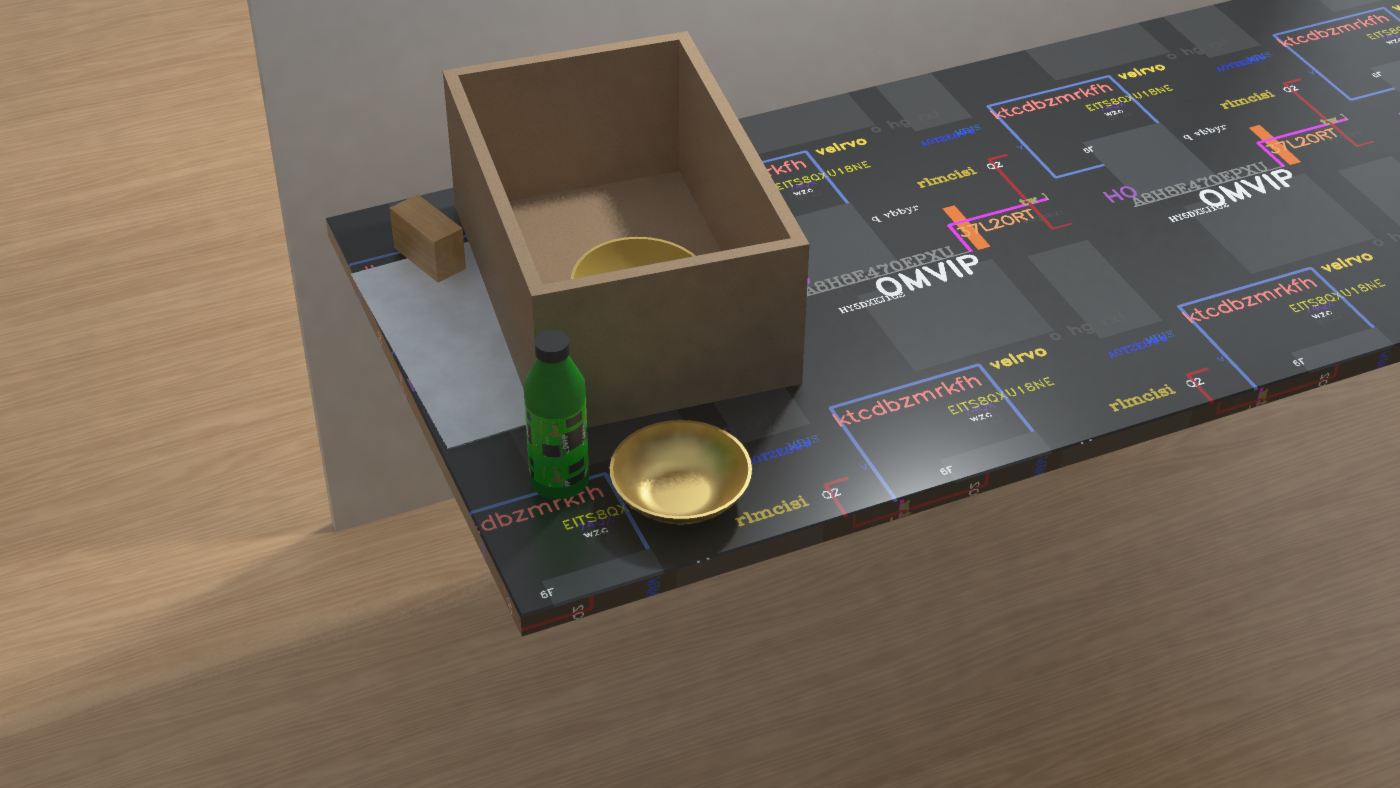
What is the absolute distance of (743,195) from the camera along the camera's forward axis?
1.99 m

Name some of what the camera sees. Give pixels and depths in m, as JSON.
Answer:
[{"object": "bowl", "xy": [680, 471], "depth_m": 1.871}, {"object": "bottle", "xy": [556, 419], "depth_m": 1.783}]

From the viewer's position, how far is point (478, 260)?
208.6 cm

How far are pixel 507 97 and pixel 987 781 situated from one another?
3.269 feet

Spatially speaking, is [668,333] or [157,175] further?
[157,175]

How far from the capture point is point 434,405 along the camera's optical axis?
1.94 m

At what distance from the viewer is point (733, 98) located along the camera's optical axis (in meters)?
2.54

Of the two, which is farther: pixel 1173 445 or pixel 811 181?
pixel 1173 445

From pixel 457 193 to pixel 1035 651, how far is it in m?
0.97

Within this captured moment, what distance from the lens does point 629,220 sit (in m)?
2.16

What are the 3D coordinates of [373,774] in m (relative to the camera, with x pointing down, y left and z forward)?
(0.454, 0.390, 2.431)

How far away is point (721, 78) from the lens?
251.4 centimetres

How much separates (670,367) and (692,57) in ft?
1.22

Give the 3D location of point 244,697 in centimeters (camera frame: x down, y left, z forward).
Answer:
(37.5, 56.3, 251.8)

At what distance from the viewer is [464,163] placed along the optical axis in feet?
6.71

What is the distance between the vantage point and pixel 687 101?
2.13 meters

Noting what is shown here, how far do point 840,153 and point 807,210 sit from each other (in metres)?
0.11

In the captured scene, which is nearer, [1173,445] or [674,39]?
[674,39]
